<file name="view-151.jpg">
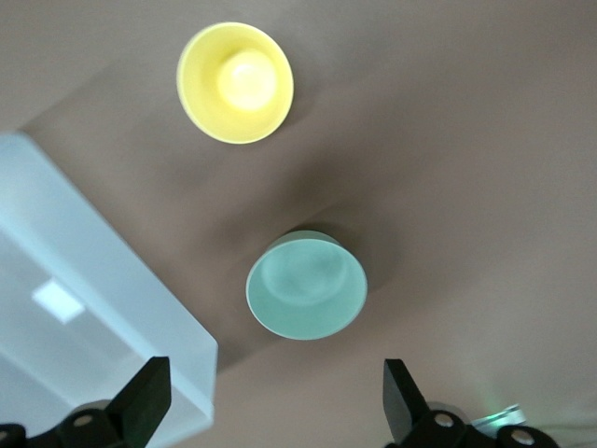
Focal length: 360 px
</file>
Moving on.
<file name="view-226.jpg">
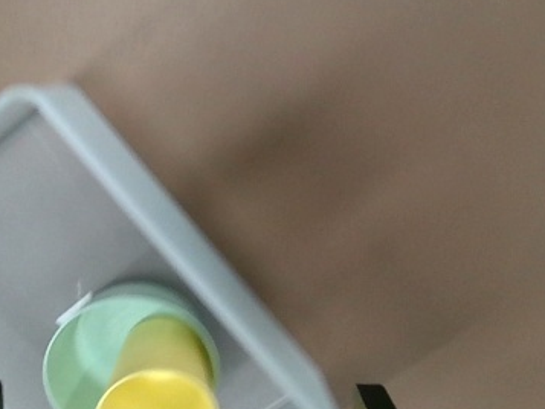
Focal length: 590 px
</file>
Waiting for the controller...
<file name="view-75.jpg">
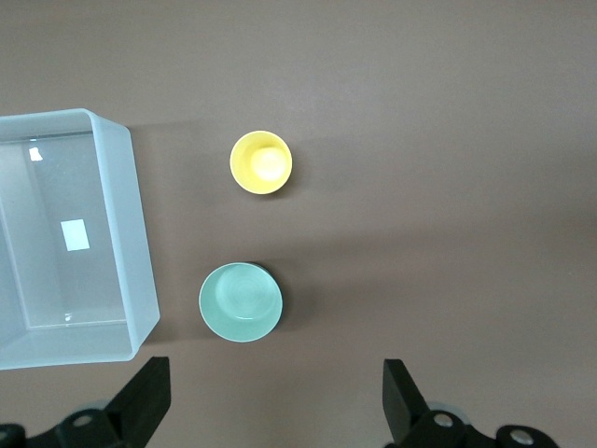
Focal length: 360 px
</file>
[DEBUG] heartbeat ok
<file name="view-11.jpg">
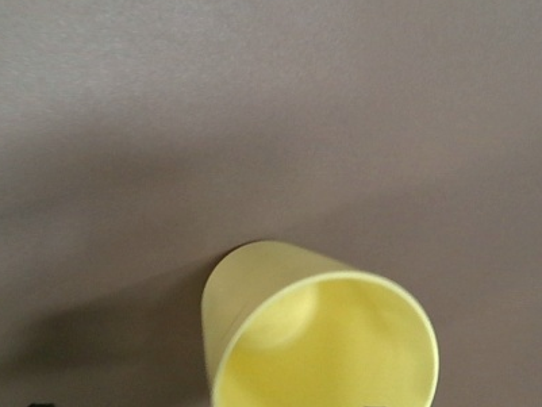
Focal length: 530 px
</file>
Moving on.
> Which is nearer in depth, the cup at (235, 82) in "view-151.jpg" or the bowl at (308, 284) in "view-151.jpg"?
The cup.
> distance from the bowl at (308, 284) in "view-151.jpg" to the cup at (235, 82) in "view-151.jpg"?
22.6 cm.
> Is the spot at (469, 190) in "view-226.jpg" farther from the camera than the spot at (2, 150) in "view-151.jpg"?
Yes.
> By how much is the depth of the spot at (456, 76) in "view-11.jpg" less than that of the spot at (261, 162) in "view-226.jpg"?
16.4 cm.
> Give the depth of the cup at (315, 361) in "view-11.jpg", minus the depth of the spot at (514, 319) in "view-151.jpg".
-21.9 cm.
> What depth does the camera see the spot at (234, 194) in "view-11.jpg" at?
23.1 cm.
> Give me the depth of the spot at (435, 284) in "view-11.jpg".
27.1 cm.
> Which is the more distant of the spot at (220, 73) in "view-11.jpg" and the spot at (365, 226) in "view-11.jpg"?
The spot at (365, 226) in "view-11.jpg".
